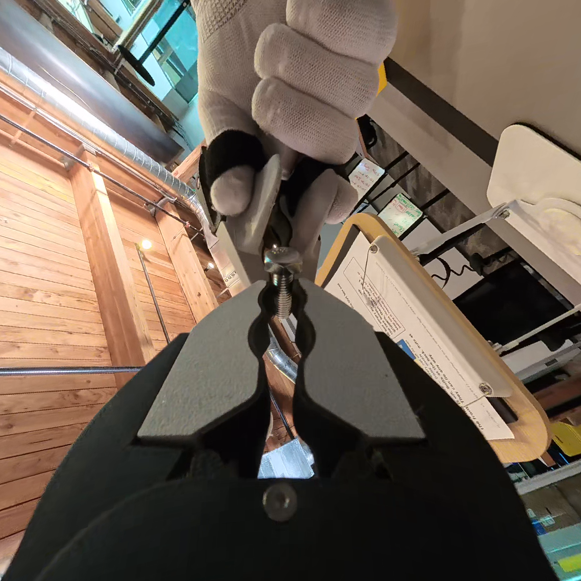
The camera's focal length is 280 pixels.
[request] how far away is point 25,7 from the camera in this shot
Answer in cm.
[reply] 410.8 cm.
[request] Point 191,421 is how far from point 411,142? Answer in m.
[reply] 0.609 m.
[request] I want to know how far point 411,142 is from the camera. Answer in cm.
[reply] 53.4 cm.
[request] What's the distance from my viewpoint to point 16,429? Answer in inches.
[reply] 62.8 in.
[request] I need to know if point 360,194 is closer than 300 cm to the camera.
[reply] Yes.
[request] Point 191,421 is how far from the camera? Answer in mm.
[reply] 64 mm.
